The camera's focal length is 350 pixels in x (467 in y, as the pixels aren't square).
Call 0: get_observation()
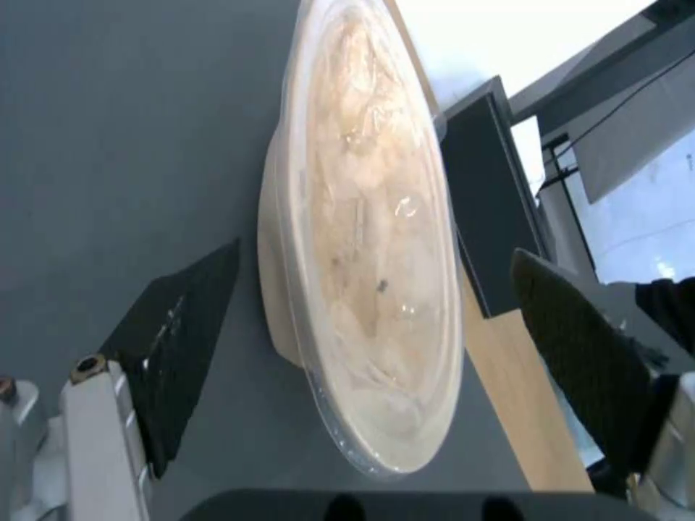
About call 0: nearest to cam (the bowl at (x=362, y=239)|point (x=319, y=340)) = Point (x=319, y=340).
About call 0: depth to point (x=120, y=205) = 147 millimeters.
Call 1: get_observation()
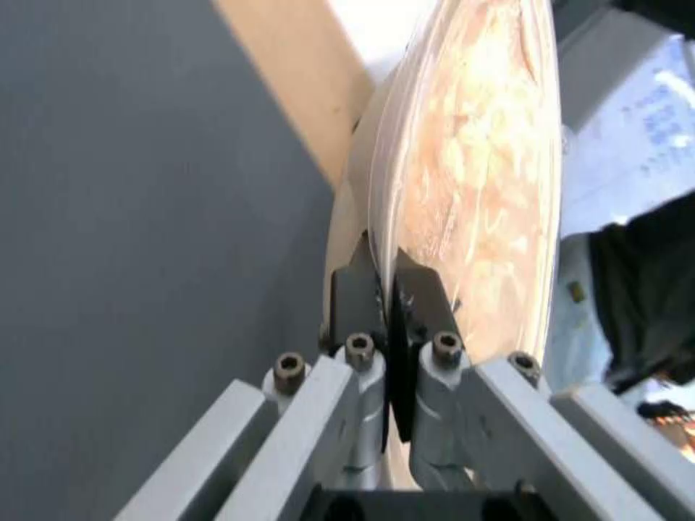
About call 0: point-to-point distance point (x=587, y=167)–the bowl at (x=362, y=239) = 1529 millimeters.
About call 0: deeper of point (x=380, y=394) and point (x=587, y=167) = Point (x=587, y=167).
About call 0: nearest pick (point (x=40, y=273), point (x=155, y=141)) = Point (x=40, y=273).
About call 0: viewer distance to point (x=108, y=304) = 135 millimeters.
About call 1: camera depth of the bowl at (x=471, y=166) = 176 millimeters.
